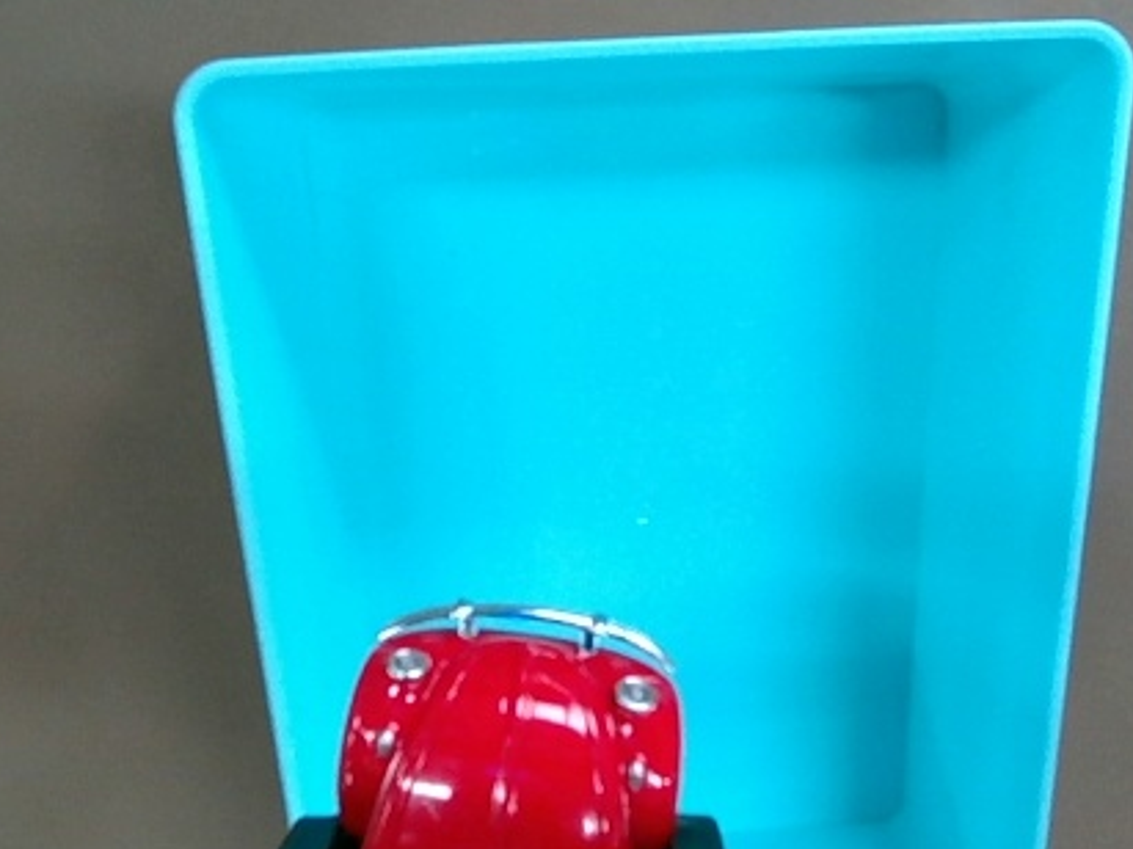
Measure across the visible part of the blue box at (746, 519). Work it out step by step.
Actual size ≈ 24.1 cm
Edge pixels: (244, 540), (1084, 505)
Apparent size = √((1084 − 244)² + (540 − 505)²) = 841 px
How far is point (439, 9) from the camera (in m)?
0.35
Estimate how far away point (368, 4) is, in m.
0.35
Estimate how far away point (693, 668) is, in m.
0.43
